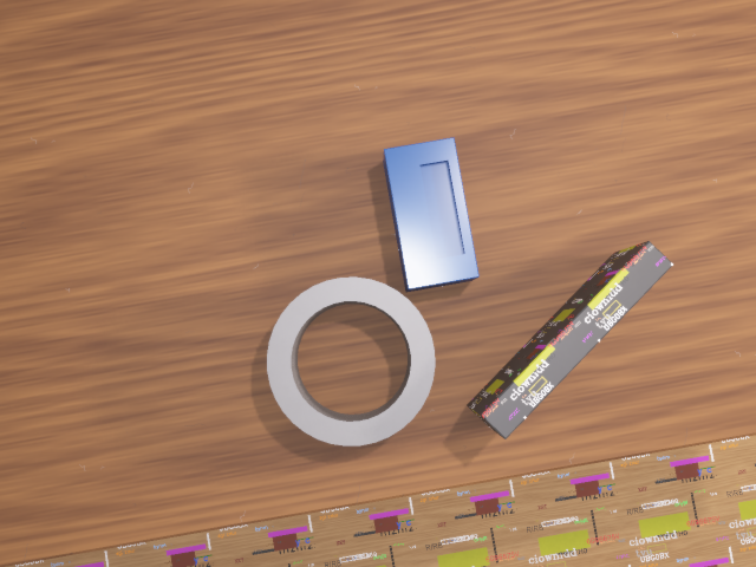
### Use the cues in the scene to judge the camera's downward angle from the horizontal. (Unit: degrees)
86

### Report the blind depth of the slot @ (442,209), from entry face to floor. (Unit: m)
0.005

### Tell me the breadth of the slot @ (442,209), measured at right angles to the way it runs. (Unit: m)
0.019

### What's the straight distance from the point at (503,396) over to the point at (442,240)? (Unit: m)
0.111

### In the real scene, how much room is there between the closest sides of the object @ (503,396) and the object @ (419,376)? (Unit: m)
0.031

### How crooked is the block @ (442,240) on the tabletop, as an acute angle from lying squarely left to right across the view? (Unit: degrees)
80

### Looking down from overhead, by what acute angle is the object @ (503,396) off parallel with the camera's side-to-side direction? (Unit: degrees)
46

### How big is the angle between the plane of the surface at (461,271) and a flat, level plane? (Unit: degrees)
0

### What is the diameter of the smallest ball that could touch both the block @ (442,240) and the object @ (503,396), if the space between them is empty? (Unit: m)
0.057

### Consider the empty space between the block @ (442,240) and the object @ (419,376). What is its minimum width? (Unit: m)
0.006

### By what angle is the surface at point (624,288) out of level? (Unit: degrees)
0

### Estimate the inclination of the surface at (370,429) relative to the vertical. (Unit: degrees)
90

